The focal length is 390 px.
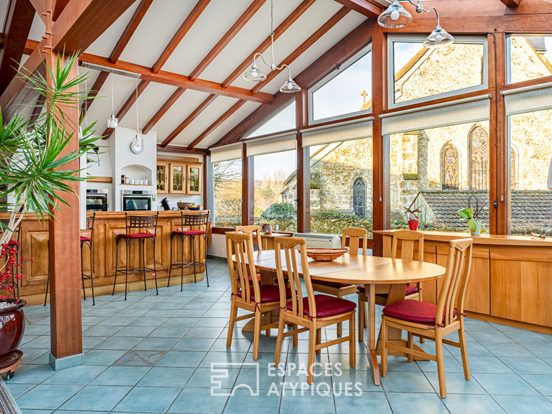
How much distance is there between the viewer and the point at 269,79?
662 centimetres

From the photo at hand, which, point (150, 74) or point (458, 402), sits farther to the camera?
point (150, 74)

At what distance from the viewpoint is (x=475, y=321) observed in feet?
12.9

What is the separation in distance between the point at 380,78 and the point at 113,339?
14.9ft

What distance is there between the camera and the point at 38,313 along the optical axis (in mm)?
4421

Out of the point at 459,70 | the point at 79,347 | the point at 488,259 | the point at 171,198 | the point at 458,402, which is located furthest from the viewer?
the point at 171,198

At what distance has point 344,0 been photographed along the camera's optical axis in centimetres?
467

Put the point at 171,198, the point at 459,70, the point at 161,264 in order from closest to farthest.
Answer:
the point at 459,70 → the point at 161,264 → the point at 171,198

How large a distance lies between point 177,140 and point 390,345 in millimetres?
6938

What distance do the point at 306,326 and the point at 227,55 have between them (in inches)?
181

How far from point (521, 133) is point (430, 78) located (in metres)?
1.36

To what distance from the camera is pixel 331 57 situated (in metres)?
6.08

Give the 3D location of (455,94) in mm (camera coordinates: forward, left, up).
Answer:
(4655, -2186, 1367)

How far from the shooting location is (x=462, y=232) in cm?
463

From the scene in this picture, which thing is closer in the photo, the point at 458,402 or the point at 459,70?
the point at 458,402

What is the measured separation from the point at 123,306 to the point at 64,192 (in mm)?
2175

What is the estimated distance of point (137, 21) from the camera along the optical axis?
15.7 ft

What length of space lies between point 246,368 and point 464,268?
1824 millimetres

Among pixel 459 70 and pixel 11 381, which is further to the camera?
pixel 459 70

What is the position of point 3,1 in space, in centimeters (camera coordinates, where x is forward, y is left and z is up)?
(445, 307, 232)

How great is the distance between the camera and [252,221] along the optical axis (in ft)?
26.0

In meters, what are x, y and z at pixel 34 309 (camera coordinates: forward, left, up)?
(4.60, 2.81, -1.19)

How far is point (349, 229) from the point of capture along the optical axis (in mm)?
3996
